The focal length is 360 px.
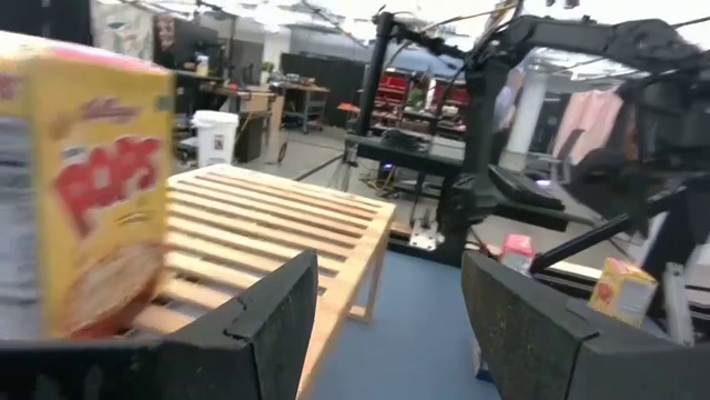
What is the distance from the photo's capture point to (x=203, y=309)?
203 mm

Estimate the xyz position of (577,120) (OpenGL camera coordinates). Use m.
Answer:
(2.958, 1.116, -4.811)

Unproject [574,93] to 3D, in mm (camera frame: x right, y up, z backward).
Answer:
(2932, 1485, -4840)

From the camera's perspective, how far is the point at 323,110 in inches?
227.77

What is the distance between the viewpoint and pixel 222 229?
0.309m

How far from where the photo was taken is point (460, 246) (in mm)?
713

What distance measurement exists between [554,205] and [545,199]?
0.029 m

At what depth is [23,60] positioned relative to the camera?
10.9 centimetres

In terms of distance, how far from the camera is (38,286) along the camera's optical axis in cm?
12.7

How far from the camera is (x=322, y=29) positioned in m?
5.191

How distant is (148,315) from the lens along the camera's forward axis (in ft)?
0.614

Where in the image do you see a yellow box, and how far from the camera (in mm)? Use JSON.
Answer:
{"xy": [105, 223], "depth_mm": 151}

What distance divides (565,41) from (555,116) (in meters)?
5.144

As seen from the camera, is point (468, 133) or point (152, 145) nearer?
point (152, 145)

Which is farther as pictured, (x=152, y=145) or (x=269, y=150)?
(x=269, y=150)

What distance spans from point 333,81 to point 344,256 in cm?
563.6

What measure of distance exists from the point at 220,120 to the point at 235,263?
12.139 feet
